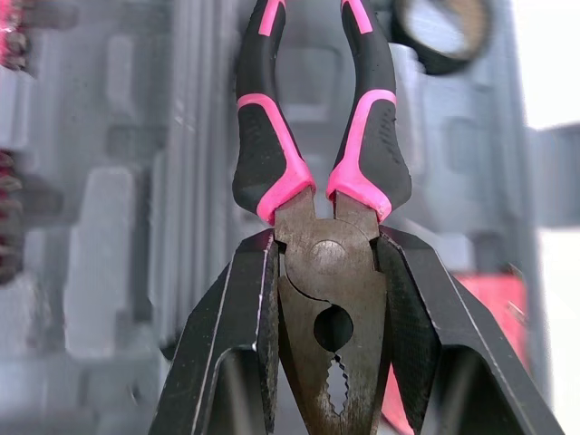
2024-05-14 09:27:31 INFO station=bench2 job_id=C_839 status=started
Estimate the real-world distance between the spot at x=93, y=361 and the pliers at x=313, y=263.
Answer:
0.097 m
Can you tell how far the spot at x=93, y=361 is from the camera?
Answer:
0.128 m
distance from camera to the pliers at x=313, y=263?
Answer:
0.086 m
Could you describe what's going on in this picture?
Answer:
A black gripper is holding a hand tool with a worn metal head above a grey plastic case with molded compartments. Other items are blurred in the background, including a dark ring-shaped object at the top, a red object at the lower right and reddish ridged pieces along the left edge.
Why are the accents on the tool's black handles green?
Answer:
They're pink, not green.
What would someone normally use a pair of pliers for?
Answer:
Pliers are normally used for gripping, bending or cutting things such as wire.
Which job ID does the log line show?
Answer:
The log line shows job ID C_839.
